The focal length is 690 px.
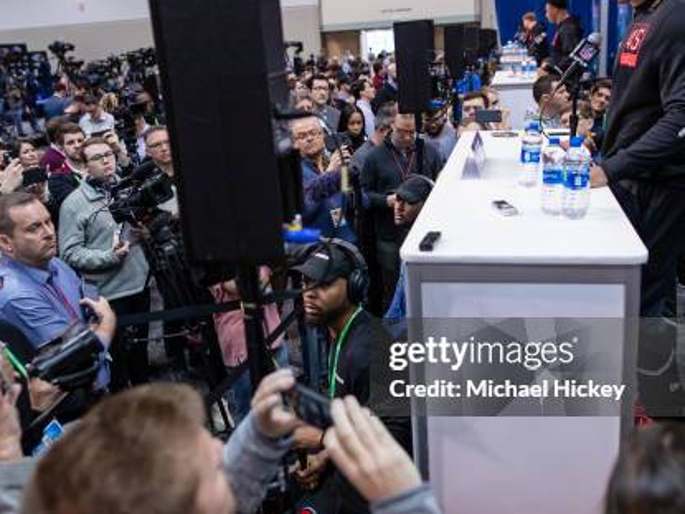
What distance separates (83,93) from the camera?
23.7 ft

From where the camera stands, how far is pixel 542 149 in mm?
2550

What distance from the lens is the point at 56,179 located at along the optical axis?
388 cm

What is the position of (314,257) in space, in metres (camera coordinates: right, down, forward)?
(-0.09, 0.00, 2.16)

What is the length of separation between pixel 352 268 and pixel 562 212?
2.10 feet

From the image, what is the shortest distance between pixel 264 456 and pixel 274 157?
550mm

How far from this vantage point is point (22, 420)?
171 cm

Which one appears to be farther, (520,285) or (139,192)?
(139,192)

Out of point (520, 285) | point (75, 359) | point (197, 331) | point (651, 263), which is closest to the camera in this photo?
point (75, 359)

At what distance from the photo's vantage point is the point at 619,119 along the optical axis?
2377mm

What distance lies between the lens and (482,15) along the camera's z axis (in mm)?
15856

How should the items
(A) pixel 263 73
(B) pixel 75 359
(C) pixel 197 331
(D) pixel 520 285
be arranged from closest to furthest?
(A) pixel 263 73
(B) pixel 75 359
(D) pixel 520 285
(C) pixel 197 331

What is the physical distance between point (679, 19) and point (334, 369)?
1455mm

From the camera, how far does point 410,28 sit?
3.37 m

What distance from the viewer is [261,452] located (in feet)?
3.95

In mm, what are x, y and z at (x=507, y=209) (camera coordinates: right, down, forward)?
(486, -143, 2111)

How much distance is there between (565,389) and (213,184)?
110cm

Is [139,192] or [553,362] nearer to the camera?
[553,362]

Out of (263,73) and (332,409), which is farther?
(263,73)

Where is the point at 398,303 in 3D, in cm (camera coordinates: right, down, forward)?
(19, 16, 245)

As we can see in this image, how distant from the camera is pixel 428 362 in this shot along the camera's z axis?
6.18 feet

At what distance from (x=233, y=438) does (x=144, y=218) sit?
157 cm

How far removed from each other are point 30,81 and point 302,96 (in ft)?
28.5
